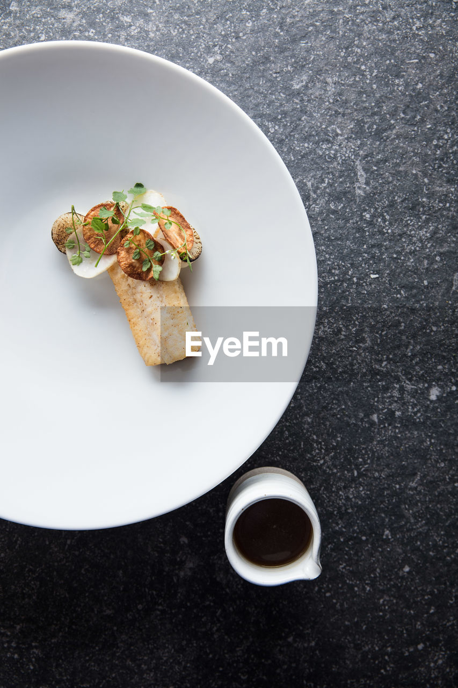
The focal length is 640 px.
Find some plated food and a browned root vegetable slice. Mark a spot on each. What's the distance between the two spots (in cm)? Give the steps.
Plated food: at (137, 263), depth: about 34.5 cm
Browned root vegetable slice: at (108, 234), depth: about 35.0 cm
Difference in the image plane: about 2.4 cm
Depth difference = 35.0 - 34.5 = 0.5 cm
Total distance = sqrt(difference in the image plane^2 + depth difference^2) = sqrt(2.4^2 + 0.5^2) = 2.5 cm
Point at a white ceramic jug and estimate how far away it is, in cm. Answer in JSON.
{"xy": [256, 494], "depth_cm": 34.5}
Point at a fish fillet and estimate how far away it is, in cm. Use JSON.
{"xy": [152, 314], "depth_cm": 35.2}
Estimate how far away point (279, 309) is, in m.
0.33
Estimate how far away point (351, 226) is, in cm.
39.9
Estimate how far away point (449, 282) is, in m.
0.40
